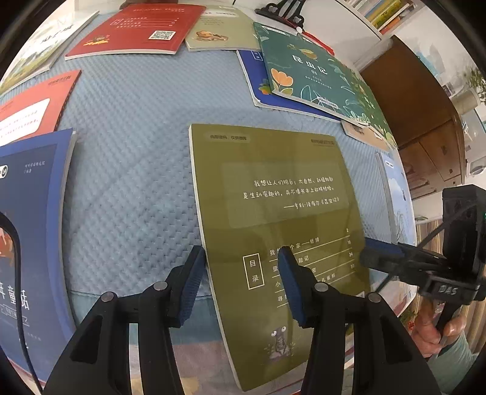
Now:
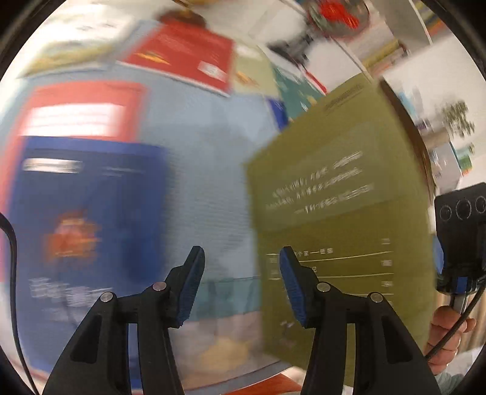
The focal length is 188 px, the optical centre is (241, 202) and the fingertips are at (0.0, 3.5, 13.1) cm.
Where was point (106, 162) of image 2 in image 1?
[24, 160]
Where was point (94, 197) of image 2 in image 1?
[12, 197]
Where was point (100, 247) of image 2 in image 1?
[13, 247]
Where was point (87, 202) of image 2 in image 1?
[6, 203]
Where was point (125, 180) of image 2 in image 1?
[33, 174]
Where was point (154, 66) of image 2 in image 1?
[97, 49]
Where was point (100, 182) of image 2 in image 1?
[17, 181]
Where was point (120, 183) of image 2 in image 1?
[29, 178]
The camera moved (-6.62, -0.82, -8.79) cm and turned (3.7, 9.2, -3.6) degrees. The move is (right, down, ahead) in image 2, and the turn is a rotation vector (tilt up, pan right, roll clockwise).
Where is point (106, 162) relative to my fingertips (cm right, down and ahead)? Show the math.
Match in image 1: (24, 160)
Lens distortion: too large to triangulate
Depth ~ 12.9 cm
Right of the camera ~ -11.6 cm
Down from the camera ~ -3.5 cm
Offset = (right, down, depth) - fingertips = (-11.6, -3.5, 12.9) - (0.0, 3.5, 13.1) = (-11.6, -7.0, -0.2) cm
Would the fingertips close on that exact spot? no
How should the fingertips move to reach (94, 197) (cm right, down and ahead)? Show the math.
Match in image 1: (12, 197)
Lens distortion: too large to triangulate
Depth ~ 11.8 cm
Right of the camera ~ -11.9 cm
Down from the camera ~ -0.4 cm
Offset = (right, down, depth) - fingertips = (-11.9, -0.4, 11.8) - (0.0, 3.5, 13.1) = (-11.9, -3.9, -1.3) cm
Would the fingertips close on that exact spot? no
